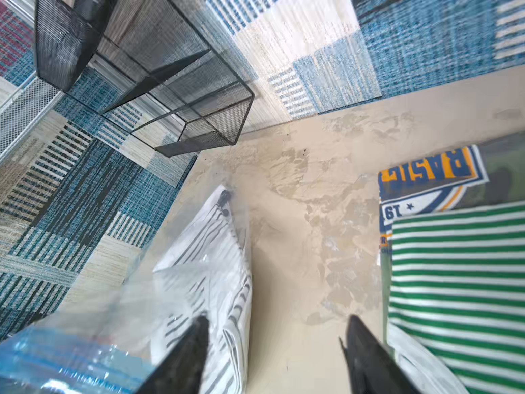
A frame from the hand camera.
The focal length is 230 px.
Query: What about the green-and-white striped garment at pixel (498,291), within 250 mm of the jaw tips? Return a boolean.
Result: true
